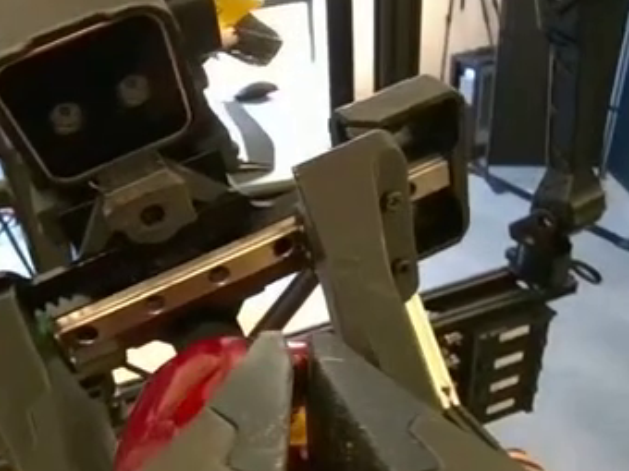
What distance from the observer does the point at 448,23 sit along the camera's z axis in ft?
11.82

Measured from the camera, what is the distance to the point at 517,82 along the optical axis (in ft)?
9.94

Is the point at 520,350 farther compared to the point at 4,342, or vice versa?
the point at 520,350

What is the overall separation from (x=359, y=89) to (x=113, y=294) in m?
2.77

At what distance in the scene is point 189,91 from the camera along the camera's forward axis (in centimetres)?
15.6

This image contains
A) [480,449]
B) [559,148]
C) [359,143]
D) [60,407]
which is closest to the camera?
[480,449]

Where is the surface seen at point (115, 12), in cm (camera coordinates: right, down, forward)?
(-4.4, -5.0, 13.0)

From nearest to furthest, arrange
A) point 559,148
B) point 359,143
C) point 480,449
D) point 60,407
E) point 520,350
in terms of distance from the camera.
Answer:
point 480,449
point 60,407
point 359,143
point 559,148
point 520,350

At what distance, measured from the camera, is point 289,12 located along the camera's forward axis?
3.56 metres

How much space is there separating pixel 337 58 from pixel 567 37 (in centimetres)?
205.1

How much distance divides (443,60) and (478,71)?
1.370ft

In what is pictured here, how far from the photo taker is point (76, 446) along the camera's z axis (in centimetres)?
12.9

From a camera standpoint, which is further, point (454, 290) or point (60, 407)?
point (454, 290)

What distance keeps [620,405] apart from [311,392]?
1.97 m

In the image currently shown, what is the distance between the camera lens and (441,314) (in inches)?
31.33

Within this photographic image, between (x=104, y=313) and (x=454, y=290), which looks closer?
(x=104, y=313)

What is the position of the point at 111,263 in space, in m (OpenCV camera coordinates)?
(-0.056, 0.008, 0.160)

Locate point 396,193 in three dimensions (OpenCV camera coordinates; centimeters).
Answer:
(2.0, -1.1, 15.8)

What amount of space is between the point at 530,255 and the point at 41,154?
0.77m

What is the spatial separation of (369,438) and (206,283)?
103 mm

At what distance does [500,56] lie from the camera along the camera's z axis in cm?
296.7

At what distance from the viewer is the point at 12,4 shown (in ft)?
0.43

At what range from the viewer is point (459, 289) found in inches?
33.33
